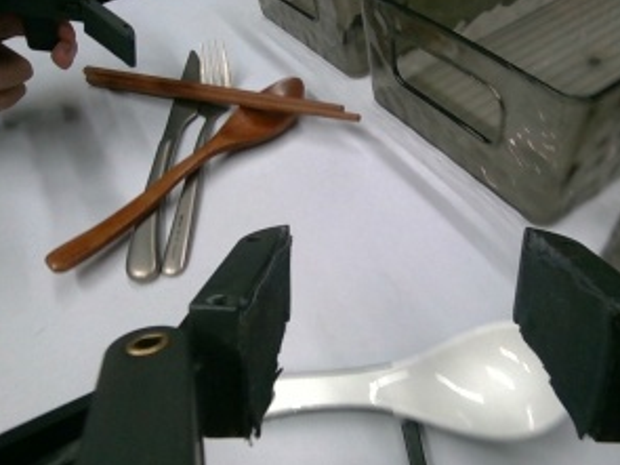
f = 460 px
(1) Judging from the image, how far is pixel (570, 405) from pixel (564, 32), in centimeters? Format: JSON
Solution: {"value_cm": 31.4}
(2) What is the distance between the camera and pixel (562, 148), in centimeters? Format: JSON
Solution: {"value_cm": 17.4}
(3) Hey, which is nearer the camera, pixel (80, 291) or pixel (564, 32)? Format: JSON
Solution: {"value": "pixel (80, 291)"}
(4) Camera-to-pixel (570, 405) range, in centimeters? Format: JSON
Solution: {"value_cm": 7.7}
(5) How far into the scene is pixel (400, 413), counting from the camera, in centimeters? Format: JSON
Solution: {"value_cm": 16.7}
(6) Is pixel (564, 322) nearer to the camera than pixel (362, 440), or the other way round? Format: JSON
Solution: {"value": "pixel (564, 322)"}
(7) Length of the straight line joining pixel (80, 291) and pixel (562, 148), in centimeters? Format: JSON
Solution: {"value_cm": 24.6}
